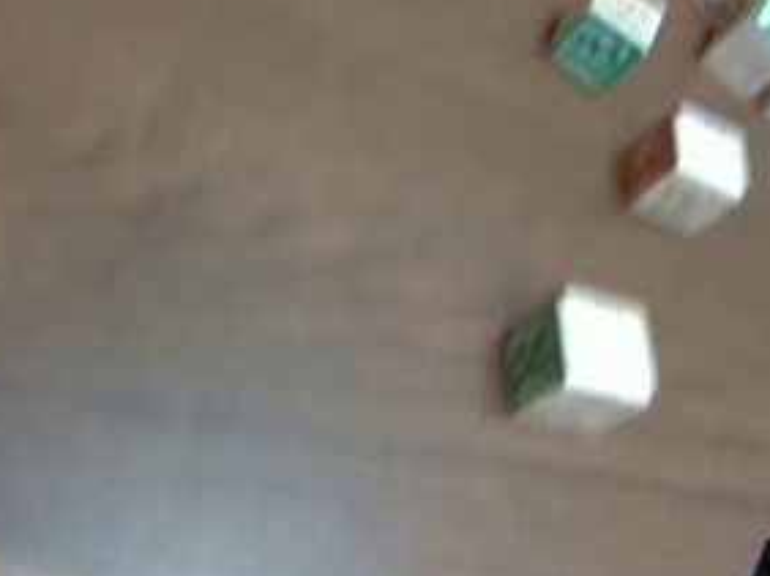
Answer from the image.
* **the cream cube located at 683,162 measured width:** 5.3 cm
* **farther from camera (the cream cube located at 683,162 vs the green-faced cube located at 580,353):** the cream cube
